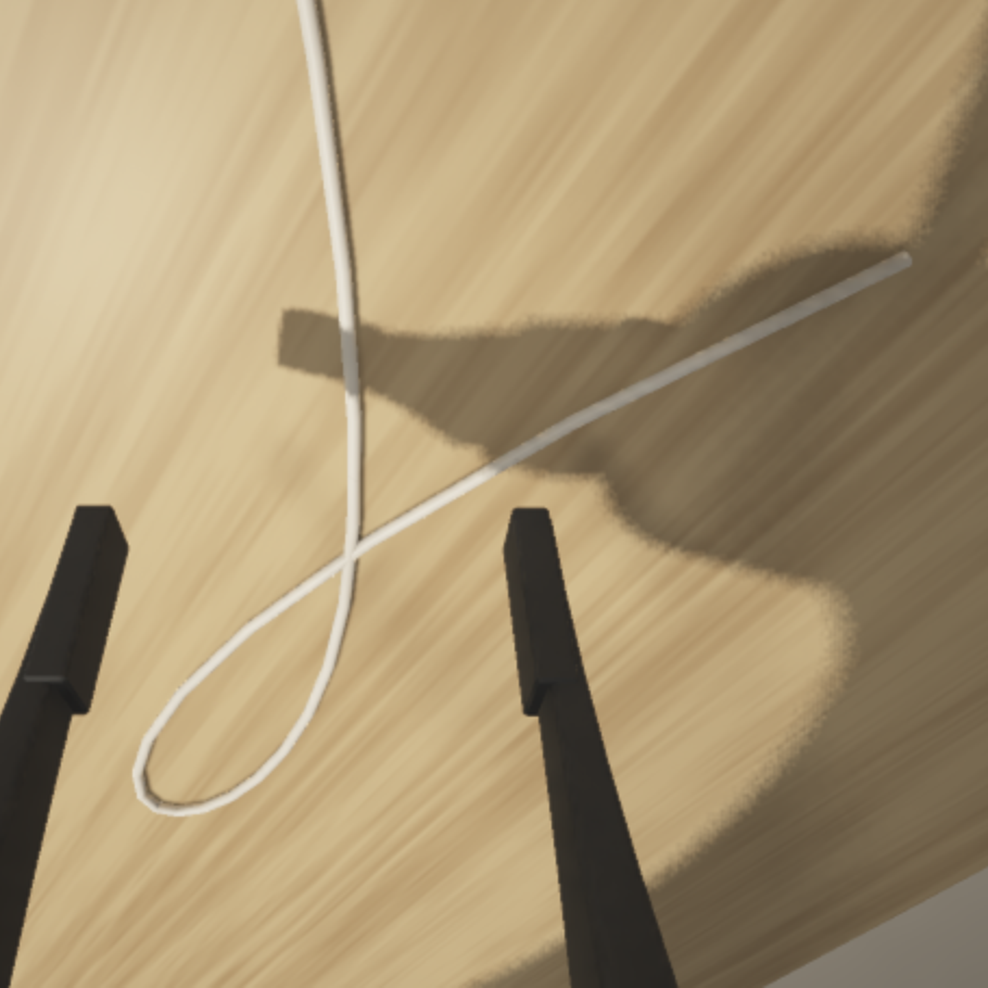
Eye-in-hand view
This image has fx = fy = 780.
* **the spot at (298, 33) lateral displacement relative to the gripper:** left: 0.4 cm
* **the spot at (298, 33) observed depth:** 14.9 cm
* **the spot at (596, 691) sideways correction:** right: 7.9 cm
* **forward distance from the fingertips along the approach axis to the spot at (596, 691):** 2.0 cm
